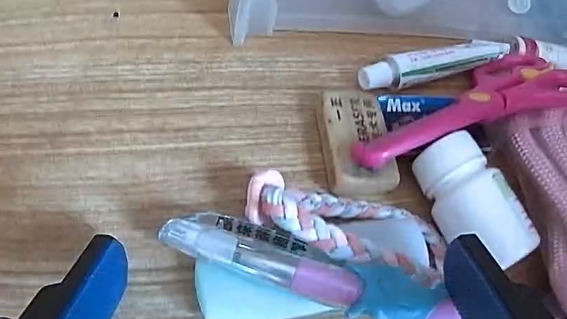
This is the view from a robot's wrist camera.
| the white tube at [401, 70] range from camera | 17 cm. |
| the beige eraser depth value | 16 cm. |
